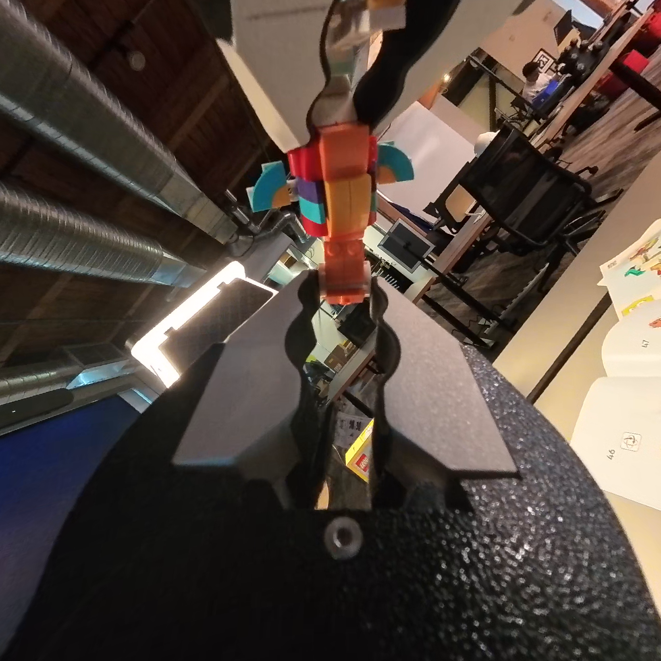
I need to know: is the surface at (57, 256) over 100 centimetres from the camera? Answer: Yep
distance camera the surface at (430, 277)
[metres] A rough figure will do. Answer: 2.38
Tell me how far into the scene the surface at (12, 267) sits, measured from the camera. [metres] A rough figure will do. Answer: 2.65
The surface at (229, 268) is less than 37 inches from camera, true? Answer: Yep
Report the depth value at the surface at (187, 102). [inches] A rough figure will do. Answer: 108
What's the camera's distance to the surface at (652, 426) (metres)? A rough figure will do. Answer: 0.29
